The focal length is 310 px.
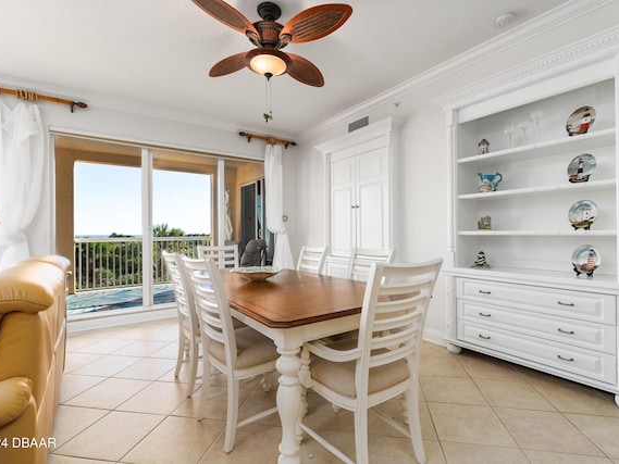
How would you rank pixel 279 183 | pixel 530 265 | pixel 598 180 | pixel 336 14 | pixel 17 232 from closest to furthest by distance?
pixel 336 14, pixel 598 180, pixel 530 265, pixel 17 232, pixel 279 183

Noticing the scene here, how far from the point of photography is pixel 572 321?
197 centimetres

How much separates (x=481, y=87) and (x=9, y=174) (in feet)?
14.2

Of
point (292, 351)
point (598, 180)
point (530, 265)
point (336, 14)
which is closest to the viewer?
point (292, 351)

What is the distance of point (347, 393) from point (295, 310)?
0.40 metres

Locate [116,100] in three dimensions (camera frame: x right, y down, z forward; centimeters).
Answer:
(-219, -150, 361)

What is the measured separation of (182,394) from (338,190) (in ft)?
9.28

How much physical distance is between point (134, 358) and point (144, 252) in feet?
5.01

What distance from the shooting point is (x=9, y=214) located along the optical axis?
306 centimetres

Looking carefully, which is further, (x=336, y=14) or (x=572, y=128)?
(x=572, y=128)

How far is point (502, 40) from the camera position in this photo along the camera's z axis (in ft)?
7.99

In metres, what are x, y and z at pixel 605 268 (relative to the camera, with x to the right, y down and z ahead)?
(2.03, 0.26, 2.10)

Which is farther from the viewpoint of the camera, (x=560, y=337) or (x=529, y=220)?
(x=529, y=220)

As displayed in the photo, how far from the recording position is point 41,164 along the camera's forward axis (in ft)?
10.7

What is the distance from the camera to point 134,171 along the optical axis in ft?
12.8

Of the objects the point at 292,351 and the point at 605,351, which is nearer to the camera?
the point at 292,351

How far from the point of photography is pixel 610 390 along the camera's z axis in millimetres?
1818

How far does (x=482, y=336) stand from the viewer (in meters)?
2.43

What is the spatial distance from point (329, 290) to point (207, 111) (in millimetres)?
3177

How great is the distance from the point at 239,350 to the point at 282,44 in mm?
1917

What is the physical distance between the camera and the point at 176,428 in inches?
67.6

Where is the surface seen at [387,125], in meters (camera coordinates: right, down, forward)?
(0.83, -1.12, 3.28)

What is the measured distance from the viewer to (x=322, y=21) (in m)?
1.75
